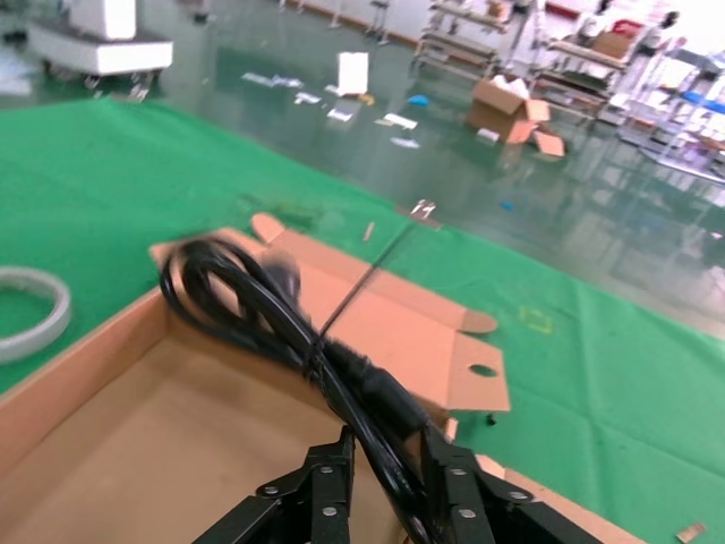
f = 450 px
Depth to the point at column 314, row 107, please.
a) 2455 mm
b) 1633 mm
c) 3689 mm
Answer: c
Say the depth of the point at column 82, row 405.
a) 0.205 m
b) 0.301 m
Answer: b
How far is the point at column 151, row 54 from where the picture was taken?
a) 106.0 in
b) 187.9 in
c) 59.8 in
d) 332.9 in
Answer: a
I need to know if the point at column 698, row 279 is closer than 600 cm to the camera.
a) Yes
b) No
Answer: a
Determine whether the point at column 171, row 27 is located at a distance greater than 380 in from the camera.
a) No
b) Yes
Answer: a
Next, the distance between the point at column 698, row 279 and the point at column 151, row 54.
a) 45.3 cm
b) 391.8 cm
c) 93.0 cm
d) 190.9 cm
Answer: b
